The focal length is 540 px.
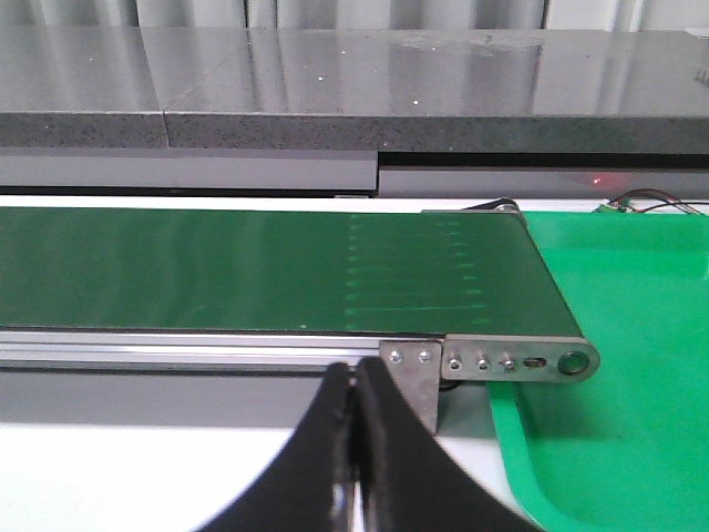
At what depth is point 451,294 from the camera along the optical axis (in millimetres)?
323

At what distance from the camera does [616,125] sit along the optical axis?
556 millimetres

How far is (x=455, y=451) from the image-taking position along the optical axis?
0.31 m

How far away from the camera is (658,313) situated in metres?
0.42

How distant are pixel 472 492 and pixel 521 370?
237mm

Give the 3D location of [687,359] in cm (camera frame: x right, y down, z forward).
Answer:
(22.7, 7.2, 37.2)

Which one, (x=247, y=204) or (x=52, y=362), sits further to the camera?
(x=247, y=204)

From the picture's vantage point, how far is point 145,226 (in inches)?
15.59

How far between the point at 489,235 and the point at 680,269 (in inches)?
8.05

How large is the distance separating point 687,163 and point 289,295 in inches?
19.70

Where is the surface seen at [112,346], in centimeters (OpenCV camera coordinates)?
(-12.9, 5.0, 29.7)

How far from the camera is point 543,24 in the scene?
3.604 feet

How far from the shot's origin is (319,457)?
78 mm

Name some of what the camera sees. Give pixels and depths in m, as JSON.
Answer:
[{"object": "green tray", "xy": [622, 376], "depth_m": 0.358}, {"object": "metal bracket", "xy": [499, 360], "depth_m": 0.287}]

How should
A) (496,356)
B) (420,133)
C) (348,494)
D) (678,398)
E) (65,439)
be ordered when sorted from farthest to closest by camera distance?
(420,133) > (678,398) > (65,439) > (496,356) > (348,494)

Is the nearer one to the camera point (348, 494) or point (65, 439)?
point (348, 494)

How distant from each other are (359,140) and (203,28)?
617 millimetres

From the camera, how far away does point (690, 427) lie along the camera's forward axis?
0.32 metres
